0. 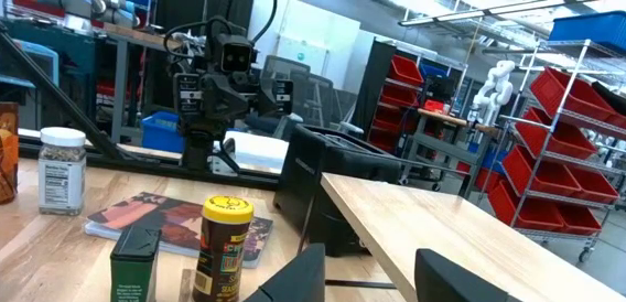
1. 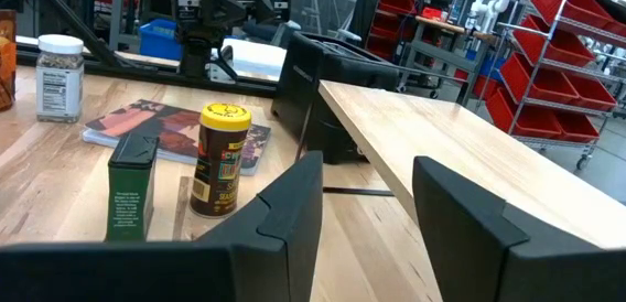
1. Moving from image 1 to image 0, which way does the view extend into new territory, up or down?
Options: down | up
up
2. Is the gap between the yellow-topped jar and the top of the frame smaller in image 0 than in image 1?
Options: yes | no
no
